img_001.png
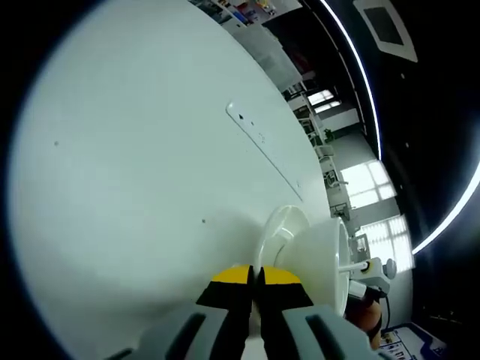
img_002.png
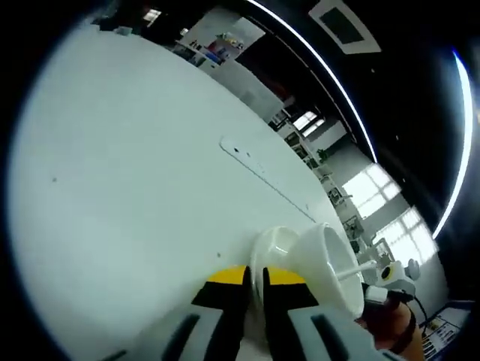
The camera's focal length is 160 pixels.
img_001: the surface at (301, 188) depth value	42 cm
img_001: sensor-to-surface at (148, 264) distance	8 cm
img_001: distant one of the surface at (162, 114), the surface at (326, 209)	The surface at (326, 209)
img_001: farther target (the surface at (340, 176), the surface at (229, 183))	The surface at (340, 176)
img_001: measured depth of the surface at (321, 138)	350 cm
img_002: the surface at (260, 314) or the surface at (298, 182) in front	The surface at (260, 314)
